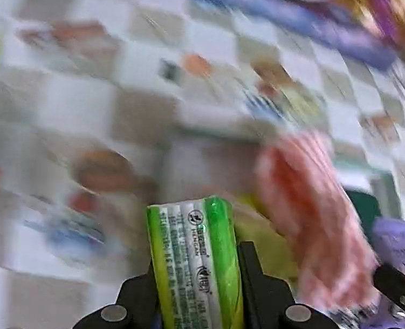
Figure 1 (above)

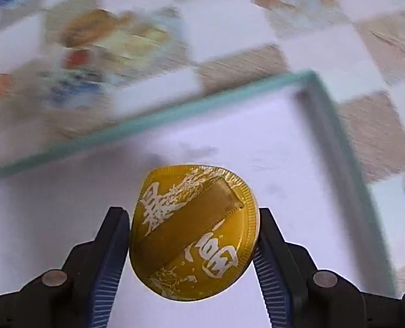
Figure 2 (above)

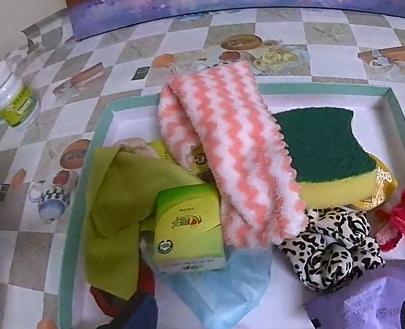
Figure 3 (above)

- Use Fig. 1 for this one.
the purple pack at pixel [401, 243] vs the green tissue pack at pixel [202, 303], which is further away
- The more distant is the purple pack.
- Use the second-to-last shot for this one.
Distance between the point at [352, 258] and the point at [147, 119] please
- That's roughly 6.3 inches.
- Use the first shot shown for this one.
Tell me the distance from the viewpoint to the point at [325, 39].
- 18.7 inches or so.
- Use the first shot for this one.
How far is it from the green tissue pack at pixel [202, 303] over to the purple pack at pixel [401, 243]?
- That's roughly 7.3 inches.
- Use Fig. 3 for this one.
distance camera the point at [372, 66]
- 11.8 inches, roughly.
